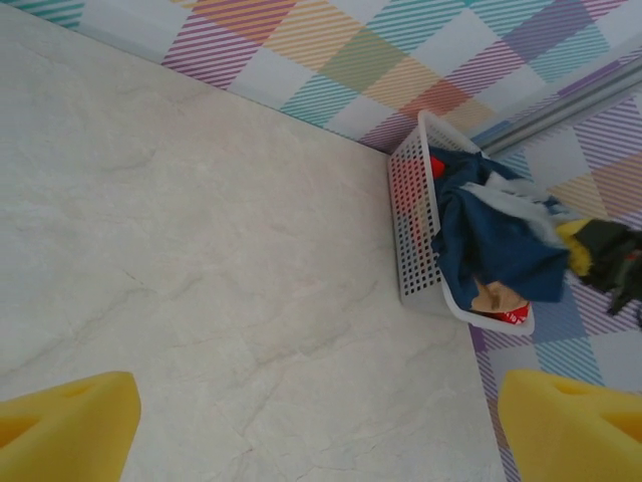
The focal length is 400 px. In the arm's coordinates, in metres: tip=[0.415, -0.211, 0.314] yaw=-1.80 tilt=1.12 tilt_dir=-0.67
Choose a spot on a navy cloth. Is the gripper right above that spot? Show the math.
Navy cloth: pixel (487, 243)
Going straight down, the gripper lands at: (52, 433)
Error right in the image ≈ 0.369 m
Error up in the image ≈ 0.210 m
Image right, in the arm's axes = (cos(yaw), sin(yaw)) = (cos(-1.80), sin(-1.80)) = (-0.227, -0.974)
Image up, in the arm's axes = (-sin(yaw), cos(yaw)) = (0.974, -0.227)
Move = error right × image right + error up × image up = 0.369 × (-0.227, -0.974) + 0.210 × (0.974, -0.227) = (0.121, -0.407) m
New position = tip + move = (0.415, -0.211) + (0.121, -0.407) = (0.536, -0.618) m
Distance to move = √(0.121² + (-0.407)²) = 0.425 m
Lined up (within 0.02 m)? 0.425 ≥ 0.02, so no
